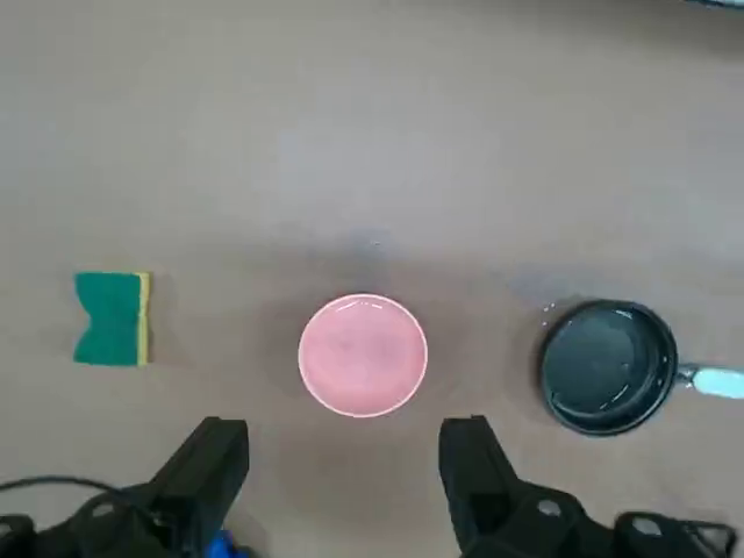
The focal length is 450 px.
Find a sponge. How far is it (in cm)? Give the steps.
Pixel: (112, 317)
Endpoints: (111, 365), (112, 272)
Apparent size = sqrt((112 - 111)**2 + (365 - 272)**2) = 93 px
True size ~ 10.6 cm
Depth = focal length * true size / apparent size = 450 * 10.6 / 93 = 51.3 cm
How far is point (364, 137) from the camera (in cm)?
48.1
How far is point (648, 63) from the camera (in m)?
0.481
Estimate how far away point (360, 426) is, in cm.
53.8
